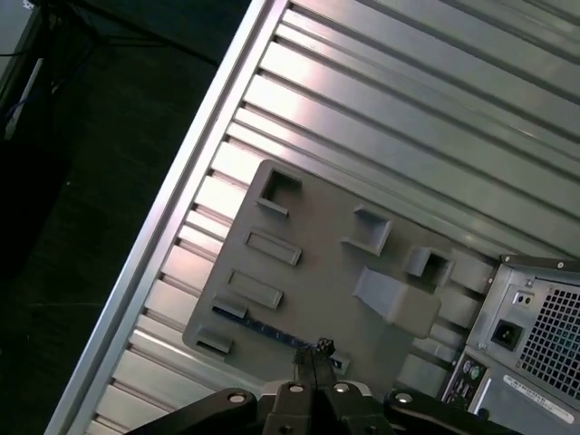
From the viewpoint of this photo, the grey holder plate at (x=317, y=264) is 36.7 centimeters away.
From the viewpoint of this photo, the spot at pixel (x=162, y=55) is 120.4 centimeters away.
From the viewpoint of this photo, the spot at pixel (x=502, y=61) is 38.2 centimeters away.
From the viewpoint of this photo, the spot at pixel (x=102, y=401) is 36.4 centimeters away.
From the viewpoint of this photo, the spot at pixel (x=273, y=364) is 36.3 centimeters away.
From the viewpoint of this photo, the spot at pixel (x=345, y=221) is 37.0 centimeters away.
